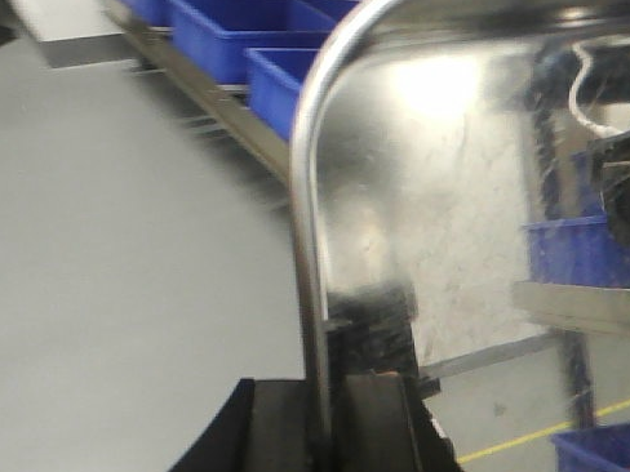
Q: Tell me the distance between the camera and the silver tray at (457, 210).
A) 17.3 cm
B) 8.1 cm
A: A
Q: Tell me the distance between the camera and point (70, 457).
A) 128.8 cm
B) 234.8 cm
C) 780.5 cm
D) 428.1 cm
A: A
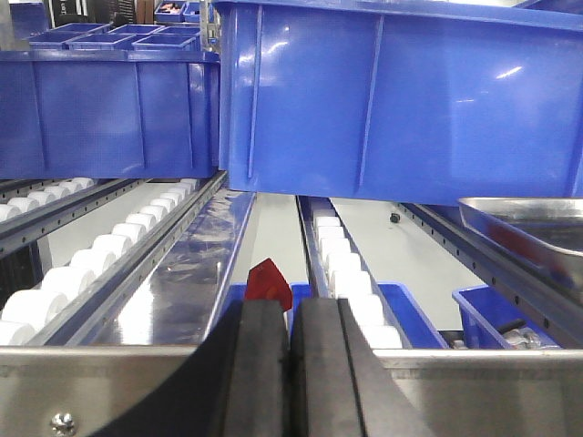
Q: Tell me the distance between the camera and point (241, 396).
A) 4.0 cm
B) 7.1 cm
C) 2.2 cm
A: B
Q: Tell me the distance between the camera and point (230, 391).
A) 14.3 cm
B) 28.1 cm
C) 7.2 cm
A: C
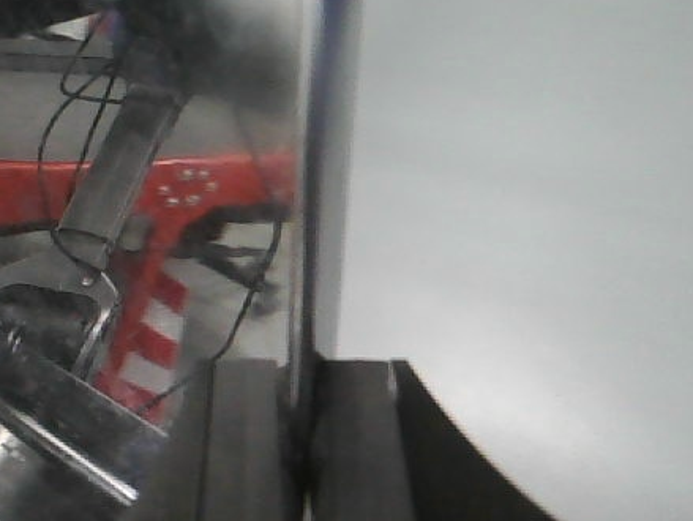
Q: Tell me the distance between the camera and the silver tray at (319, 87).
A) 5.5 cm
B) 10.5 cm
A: B
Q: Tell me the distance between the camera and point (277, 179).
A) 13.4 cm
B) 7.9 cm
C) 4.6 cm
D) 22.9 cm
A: A
